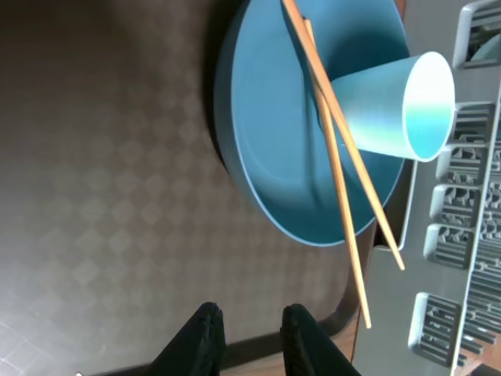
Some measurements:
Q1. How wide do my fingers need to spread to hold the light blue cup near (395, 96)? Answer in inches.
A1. 3.3 in

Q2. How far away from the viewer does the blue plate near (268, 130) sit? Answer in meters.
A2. 0.269 m

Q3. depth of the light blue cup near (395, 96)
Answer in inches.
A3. 9.1 in

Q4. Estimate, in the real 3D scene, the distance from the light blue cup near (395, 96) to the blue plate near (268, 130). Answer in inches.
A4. 3.6 in

